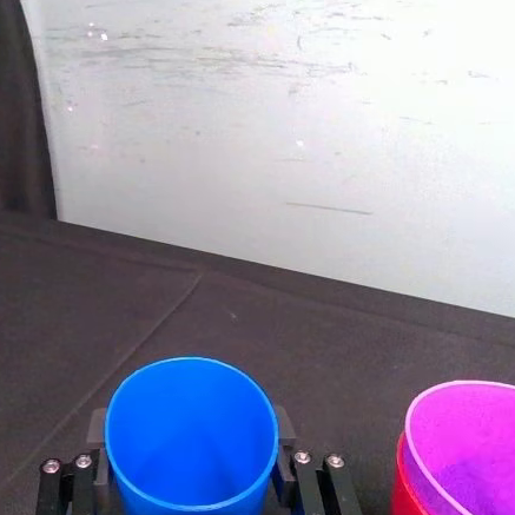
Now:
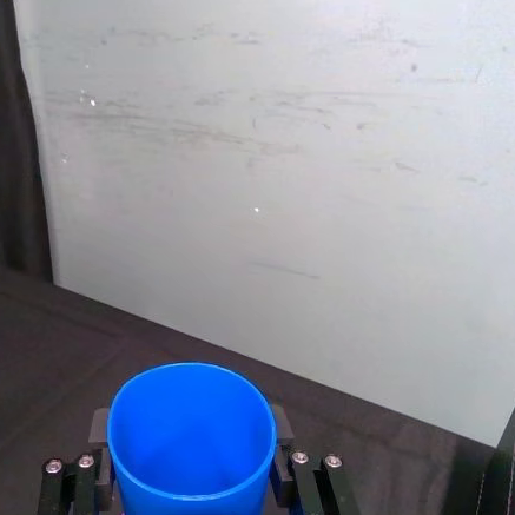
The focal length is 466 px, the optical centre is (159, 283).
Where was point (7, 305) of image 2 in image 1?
[45, 250]
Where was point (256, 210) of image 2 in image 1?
[299, 143]
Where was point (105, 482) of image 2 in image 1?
on the gripper
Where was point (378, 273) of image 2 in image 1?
[442, 202]
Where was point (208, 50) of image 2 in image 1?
out of view
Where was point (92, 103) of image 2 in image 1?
[103, 37]
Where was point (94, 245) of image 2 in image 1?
[107, 202]
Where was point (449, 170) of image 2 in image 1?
out of view
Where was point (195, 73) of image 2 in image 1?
out of view
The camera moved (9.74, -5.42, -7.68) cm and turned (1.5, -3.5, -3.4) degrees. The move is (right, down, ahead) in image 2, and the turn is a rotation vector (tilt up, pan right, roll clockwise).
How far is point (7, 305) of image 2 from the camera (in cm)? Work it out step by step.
In image 1: (45, 250)
Lens distortion: small
Corrected for the turn = (45, 250) rotated by (-1.5, 3.5, 3.4) degrees = (77, 257)
Shift in x = 77 − 7 = 70 px
Pixels from centre = 77 − 159 = -82 px
Depth = (focal length × move right − pixels from centre × move ahead) ÷ shift = (466 × 9.74 − (-82) × (-7.68)) ÷ 70 = (4538.84 − 629.76) ÷ 70 = 3909.08 ÷ 70 = 55.8 cm
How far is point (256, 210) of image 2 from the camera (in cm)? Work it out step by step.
In image 1: (299, 143)
Lens distortion: small
Corrected for the turn = (299, 143) rotated by (-1.5, 3.5, 3.4) degrees = (337, 163)
Shift in x = 337 − 256 = 81 px
Pixels from centre = 337 − 159 = 178 px
Depth = (focal length × move right − pixels from centre × move ahead) ÷ shift = (466 × 9.74 − 178 × (-7.68)) ÷ 81 = (4538.84 − (-1367.04)) ÷ 81 = 5905.88 ÷ 81 = 72.9 cm
